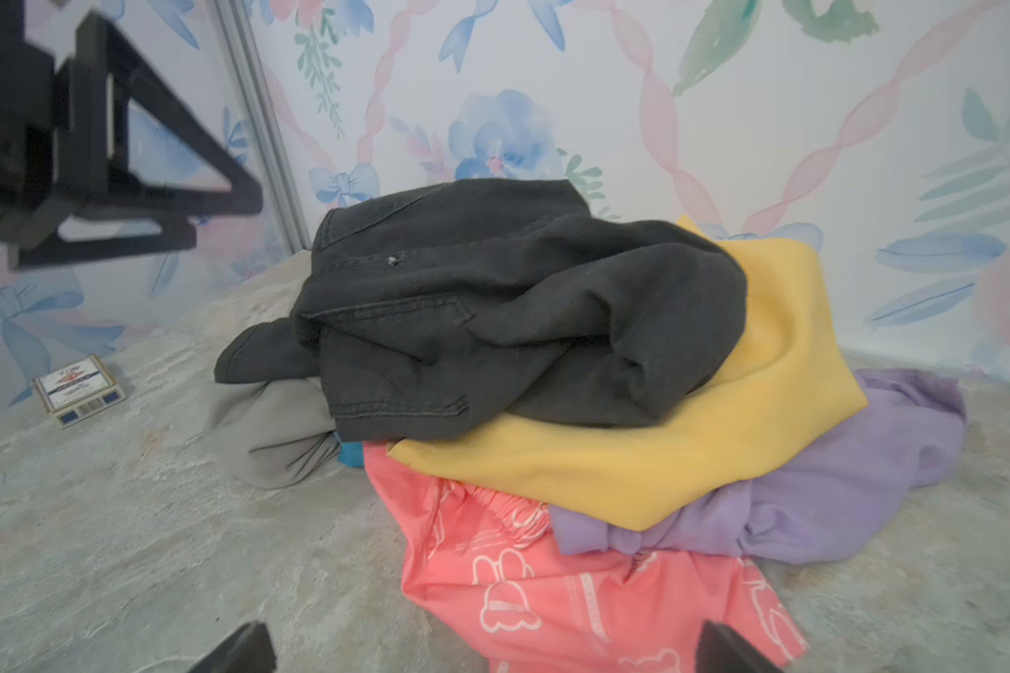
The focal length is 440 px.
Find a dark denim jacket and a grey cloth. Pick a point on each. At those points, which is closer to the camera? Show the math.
Dark denim jacket: at (480, 303), depth: about 30.2 cm
Grey cloth: at (269, 426), depth: about 35.3 cm
Compare the depths: 30.2 < 35.3
Answer: dark denim jacket
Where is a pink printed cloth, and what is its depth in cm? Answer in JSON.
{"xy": [586, 628], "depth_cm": 24.5}
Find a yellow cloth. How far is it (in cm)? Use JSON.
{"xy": [784, 391], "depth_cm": 25.0}
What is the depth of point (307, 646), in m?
0.27
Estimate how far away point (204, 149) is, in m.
0.20
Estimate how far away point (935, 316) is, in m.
0.45
